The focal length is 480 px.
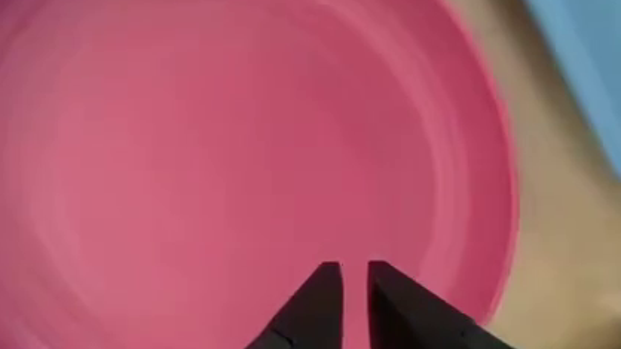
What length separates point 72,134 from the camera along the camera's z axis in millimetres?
233

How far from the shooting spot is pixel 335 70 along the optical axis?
0.708ft

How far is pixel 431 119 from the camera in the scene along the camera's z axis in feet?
0.72

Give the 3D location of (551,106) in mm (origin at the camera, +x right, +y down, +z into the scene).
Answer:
(107, -30, 214)

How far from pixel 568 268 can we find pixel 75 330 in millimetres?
249

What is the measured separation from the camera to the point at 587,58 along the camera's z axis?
20.1 cm

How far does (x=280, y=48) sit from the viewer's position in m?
0.21

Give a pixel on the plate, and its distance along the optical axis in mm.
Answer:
(186, 156), 232 mm

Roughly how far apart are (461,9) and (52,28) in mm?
177

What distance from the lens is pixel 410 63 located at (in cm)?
20.8

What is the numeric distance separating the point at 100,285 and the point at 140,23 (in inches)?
5.22

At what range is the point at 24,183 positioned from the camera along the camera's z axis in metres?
0.23

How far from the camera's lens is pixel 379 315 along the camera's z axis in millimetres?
93

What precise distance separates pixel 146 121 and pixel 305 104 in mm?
75

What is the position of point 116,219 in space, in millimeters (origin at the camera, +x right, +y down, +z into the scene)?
(-97, 22, 243)
